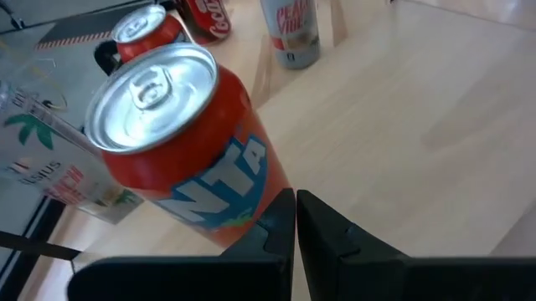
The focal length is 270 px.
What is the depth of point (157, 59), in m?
0.116
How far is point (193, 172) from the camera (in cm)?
10.1
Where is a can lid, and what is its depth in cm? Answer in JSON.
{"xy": [153, 95], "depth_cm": 10.3}
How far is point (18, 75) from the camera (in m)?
2.513
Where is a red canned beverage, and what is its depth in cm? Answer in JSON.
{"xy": [149, 28], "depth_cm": 23.8}
